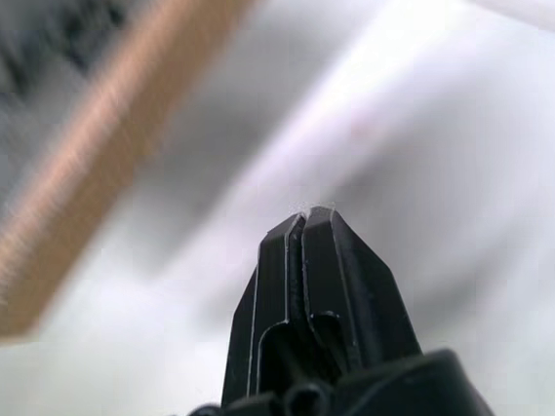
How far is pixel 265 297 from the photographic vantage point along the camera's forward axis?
0.073 m

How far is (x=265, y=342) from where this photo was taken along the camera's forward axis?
0.218 feet

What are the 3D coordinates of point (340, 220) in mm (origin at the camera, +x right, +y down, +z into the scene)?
(14, 3, 85)

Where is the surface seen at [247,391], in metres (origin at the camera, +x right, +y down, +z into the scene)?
(-0.005, 0.029, 0.062)

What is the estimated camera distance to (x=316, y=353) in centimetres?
6.6

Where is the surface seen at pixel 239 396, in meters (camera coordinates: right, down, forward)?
(-0.006, 0.030, 0.061)

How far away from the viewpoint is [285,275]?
0.075m

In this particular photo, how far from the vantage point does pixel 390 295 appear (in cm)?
6.8

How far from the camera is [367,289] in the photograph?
6.7cm

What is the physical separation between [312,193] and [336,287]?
3.94 inches

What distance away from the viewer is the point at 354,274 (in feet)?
0.227

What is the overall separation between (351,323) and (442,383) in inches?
0.64

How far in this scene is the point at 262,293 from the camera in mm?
75

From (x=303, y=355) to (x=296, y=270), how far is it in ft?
0.053

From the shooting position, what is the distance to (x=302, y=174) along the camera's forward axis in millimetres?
169
